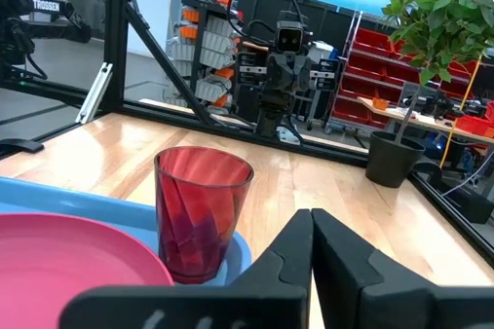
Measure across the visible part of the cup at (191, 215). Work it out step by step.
Real span ≈ 7.2 cm
Opposite edges: (156, 215), (239, 215)
Span in pixels = 239 - 156 = 83 px
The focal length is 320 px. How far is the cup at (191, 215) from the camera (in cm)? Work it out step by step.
Distance = focal length * real span / span in pixels = 320 * 7.2 / 83 = 27.8 cm
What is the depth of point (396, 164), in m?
0.641
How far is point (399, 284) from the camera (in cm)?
5.7
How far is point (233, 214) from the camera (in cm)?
27.6
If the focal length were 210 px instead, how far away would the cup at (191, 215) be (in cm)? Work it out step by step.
Distance = focal length * real span / span in pixels = 210 * 7.2 / 83 = 18.2 cm
